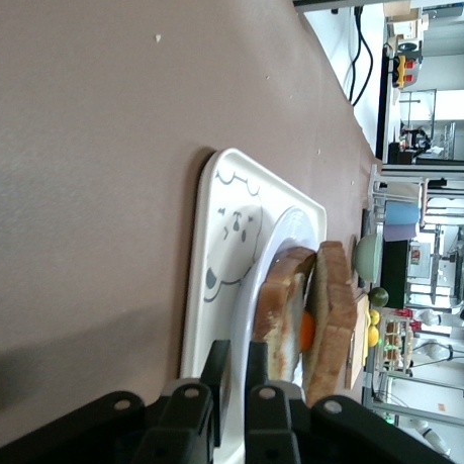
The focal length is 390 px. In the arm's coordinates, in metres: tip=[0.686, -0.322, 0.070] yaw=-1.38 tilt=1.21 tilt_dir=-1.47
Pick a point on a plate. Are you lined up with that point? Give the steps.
Plate: at (294, 230)
Going straight down, the gripper lands at: (103, 350)
Error right in the image ≈ 0.210 m
Error up in the image ≈ 0.025 m
Image right, in the arm's axes = (cos(yaw), sin(yaw)) = (cos(-1.38), sin(-1.38)) = (0.190, -0.982)
Image up, in the arm's axes = (-sin(yaw), cos(yaw)) = (0.982, 0.190)
Move = error right * image right + error up * image up = 0.210 * (0.190, -0.982) + 0.025 * (0.982, 0.190) = (0.064, -0.201) m
Goal = tip + move = (0.686, -0.322) + (0.064, -0.201) = (0.750, -0.523) m
Length of the move = sqrt(0.064^2 + (-0.201)^2) = 0.211 m
Lined up (within 0.02 m)? 0.211 >= 0.02, so no
